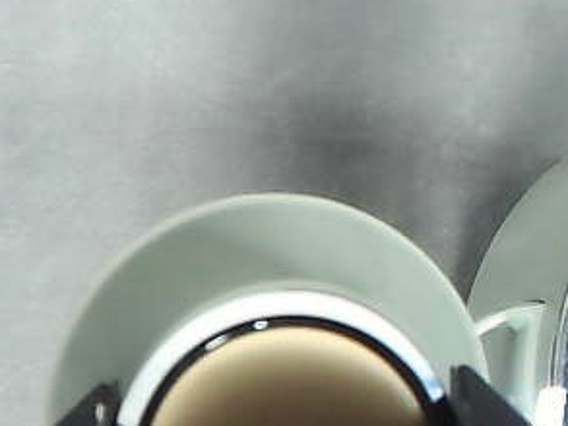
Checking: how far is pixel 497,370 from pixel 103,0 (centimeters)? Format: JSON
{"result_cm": 26.6}
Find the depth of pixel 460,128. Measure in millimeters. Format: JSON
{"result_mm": 433}
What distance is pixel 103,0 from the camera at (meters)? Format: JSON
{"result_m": 0.438}
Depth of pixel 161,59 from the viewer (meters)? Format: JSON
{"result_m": 0.435}
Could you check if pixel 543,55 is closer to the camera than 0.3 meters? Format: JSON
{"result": false}
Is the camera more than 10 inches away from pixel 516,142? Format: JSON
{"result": true}
